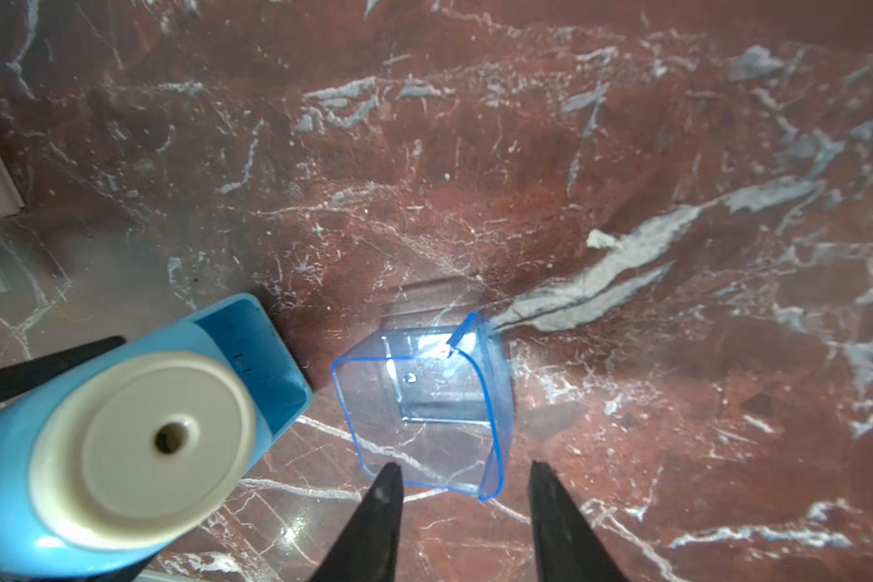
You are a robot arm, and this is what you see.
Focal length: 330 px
**Left or right: which way must the jaws travel to line up with the tray at (424,409)?**
I'd say left.

**Give me the depth of the tray at (424,409).**
Roughly 14.8 centimetres from the viewpoint.

